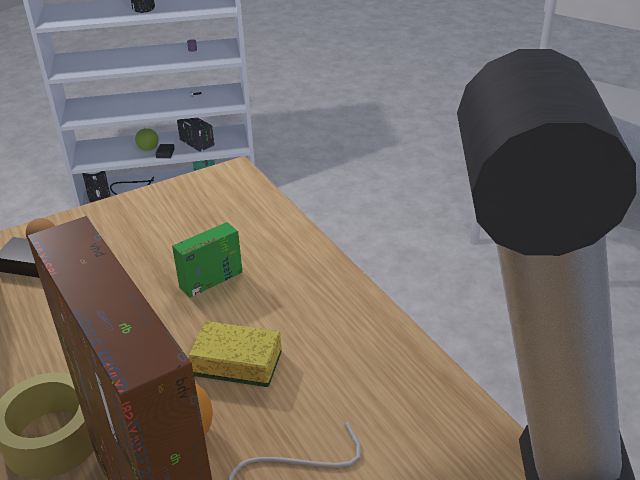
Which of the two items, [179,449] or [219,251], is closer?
[179,449]

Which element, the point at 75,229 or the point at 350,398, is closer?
the point at 75,229

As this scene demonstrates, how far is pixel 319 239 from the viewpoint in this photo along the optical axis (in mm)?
1112

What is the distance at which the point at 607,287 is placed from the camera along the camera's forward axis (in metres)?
0.51

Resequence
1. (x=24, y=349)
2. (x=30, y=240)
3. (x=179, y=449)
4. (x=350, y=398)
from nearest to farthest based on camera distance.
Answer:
(x=179, y=449) < (x=30, y=240) < (x=350, y=398) < (x=24, y=349)

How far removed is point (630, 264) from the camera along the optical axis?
2398mm

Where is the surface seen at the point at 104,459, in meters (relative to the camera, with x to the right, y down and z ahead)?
(-0.206, 0.210, 0.732)

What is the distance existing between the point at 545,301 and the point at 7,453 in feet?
1.87

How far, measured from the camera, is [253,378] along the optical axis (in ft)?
2.89

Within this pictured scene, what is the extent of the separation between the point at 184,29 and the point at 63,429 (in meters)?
3.57

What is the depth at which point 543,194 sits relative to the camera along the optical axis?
42.7 cm

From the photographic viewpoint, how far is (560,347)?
20.33 inches

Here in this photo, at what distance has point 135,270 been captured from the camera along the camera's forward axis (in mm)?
1064

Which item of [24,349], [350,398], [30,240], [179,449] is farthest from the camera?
[24,349]

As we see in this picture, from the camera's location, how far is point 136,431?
51.4 cm

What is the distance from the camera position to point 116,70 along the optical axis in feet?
8.00

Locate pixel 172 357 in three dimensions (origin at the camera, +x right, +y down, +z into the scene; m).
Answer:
(-0.099, 0.079, 0.515)

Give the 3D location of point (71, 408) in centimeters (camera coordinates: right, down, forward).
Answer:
(-27.8, 18.9, 85.7)

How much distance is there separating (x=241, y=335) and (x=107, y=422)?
0.32 metres

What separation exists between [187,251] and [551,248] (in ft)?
2.00

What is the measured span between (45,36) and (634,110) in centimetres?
182.0

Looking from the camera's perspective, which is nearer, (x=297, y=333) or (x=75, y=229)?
(x=75, y=229)

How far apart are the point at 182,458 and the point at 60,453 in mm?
284
